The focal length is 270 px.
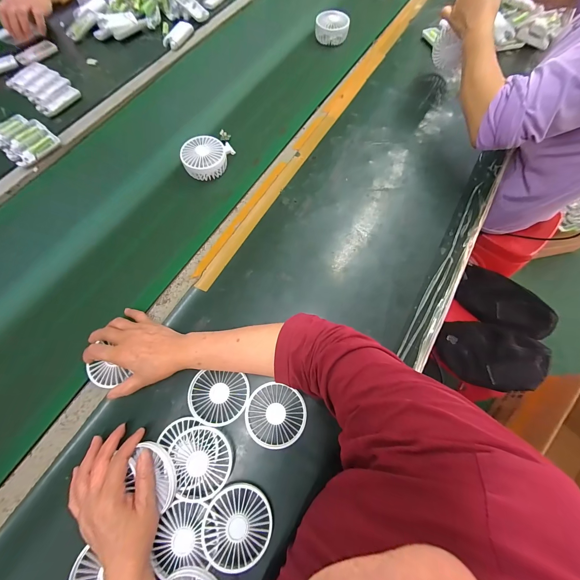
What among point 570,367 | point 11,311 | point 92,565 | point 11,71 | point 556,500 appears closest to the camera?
point 556,500

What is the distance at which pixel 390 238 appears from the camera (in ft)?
1.694

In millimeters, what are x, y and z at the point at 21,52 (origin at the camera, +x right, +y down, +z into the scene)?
(-701, -619, 699)

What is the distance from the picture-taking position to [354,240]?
19.98 inches

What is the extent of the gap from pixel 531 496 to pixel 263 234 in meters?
0.465

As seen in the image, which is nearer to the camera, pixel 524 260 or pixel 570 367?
pixel 524 260

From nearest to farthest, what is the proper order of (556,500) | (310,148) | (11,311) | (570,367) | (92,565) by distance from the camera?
(556,500), (92,565), (11,311), (310,148), (570,367)

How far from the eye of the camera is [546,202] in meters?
0.646

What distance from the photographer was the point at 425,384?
0.760 ft

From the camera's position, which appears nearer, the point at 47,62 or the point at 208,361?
the point at 208,361

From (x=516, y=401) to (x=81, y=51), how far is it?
177.4 cm

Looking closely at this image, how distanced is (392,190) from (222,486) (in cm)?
59.2

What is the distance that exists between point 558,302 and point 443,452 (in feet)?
5.010

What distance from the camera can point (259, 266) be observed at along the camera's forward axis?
19.29 inches

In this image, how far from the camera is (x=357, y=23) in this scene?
776mm

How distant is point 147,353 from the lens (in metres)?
0.387

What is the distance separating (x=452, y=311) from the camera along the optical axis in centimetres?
71.8

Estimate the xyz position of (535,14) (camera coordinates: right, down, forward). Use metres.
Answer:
(0.664, -0.744, 0.723)

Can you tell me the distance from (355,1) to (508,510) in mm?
1220

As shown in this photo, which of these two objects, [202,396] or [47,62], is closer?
[202,396]

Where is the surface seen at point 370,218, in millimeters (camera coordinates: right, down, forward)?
(160, -142, 529)

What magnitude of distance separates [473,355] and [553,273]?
1038 mm

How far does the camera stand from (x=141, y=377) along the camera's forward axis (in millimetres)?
387
